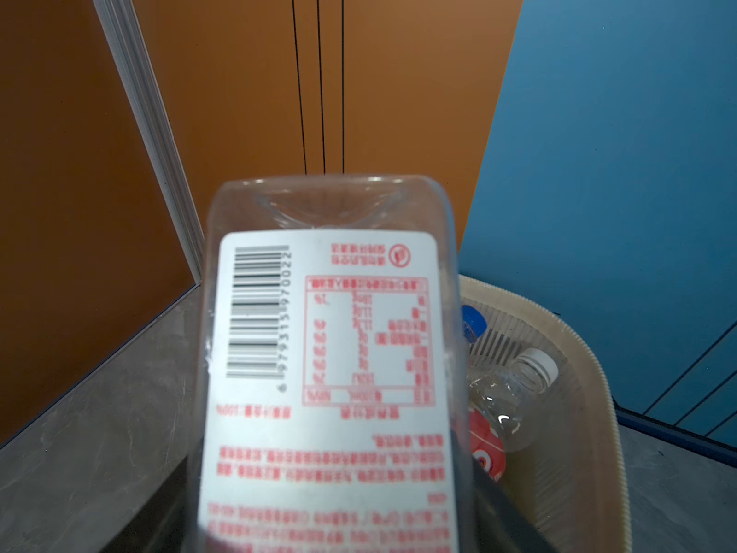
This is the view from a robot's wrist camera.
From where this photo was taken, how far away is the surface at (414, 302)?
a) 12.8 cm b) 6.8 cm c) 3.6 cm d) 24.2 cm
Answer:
b
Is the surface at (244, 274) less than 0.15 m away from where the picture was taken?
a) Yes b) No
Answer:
a
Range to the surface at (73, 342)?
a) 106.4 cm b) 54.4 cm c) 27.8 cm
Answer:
b
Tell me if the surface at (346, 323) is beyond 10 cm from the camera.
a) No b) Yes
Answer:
a
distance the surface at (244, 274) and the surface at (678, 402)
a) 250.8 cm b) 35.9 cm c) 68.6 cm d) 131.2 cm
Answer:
c
